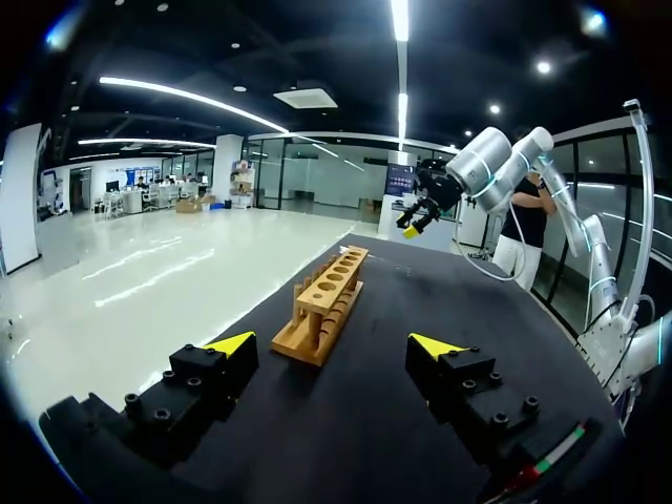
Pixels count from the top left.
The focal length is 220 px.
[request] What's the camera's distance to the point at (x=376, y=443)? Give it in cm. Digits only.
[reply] 14.4
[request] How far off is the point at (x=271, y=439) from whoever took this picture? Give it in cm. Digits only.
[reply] 13.7
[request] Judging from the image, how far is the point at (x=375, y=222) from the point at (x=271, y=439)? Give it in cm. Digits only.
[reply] 557.1
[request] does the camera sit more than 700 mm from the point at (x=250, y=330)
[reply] nope
